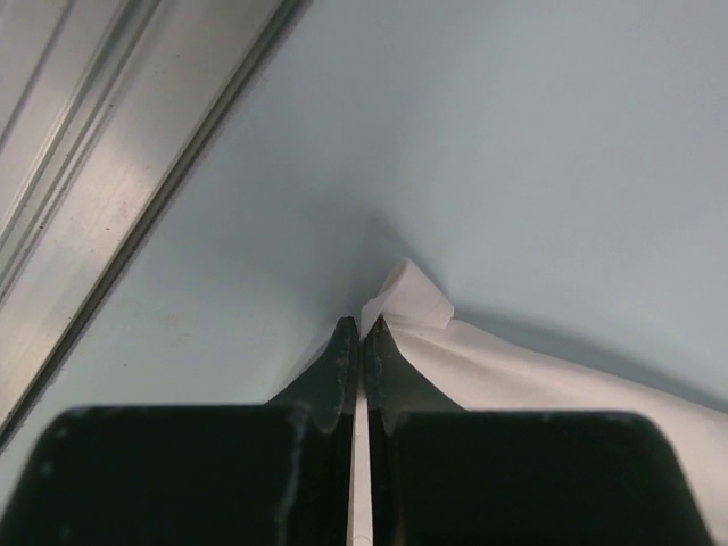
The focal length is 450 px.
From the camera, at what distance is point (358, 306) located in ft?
0.506

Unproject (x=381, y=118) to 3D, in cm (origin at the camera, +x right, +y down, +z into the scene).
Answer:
(0.5, -4.2, 12.3)

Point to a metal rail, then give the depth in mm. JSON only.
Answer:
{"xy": [101, 172], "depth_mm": 127}

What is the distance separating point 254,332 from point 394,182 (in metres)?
0.068

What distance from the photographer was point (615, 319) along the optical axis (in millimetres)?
180

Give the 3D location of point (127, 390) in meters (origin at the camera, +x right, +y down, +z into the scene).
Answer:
(-0.081, 0.041, 0.152)

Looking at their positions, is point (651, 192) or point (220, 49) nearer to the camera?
point (220, 49)

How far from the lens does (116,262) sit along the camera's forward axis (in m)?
0.137

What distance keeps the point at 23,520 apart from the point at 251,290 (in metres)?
0.113

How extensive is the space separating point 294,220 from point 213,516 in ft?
0.355

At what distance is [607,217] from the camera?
0.153 meters

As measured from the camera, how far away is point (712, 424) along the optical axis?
22.3cm

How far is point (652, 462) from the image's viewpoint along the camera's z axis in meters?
0.032

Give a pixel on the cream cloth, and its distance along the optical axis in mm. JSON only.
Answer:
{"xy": [410, 297], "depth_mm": 150}

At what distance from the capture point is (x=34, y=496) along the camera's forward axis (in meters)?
0.031

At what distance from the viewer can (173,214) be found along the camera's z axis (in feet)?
0.410

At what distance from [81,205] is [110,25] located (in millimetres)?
50

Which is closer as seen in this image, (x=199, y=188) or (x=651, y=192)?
(x=199, y=188)

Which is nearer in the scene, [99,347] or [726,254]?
[99,347]
